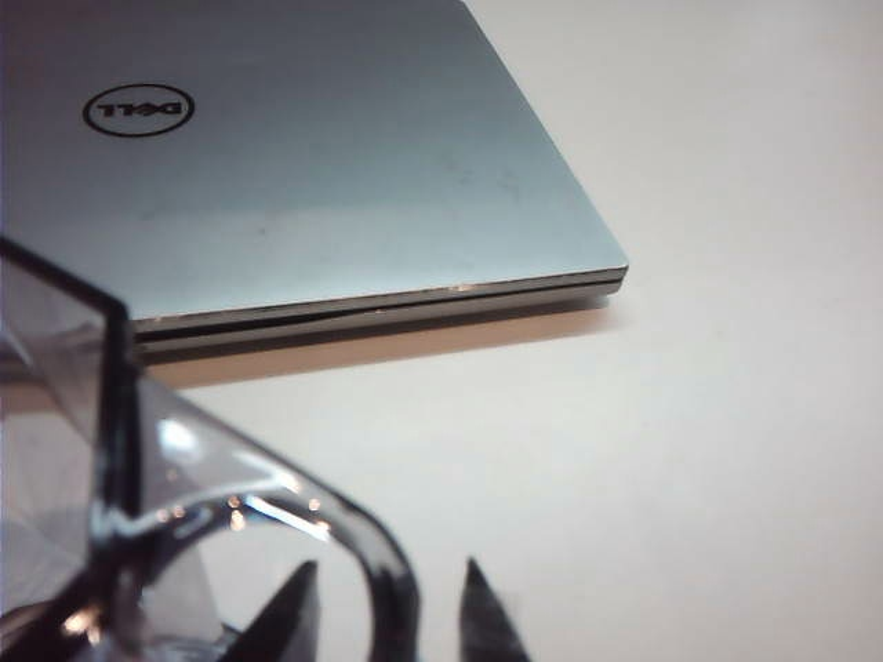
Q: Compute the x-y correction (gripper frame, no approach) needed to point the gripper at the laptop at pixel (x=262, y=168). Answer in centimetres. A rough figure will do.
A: 6 left; 2 up
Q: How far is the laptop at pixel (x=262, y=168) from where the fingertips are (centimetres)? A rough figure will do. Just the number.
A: 17
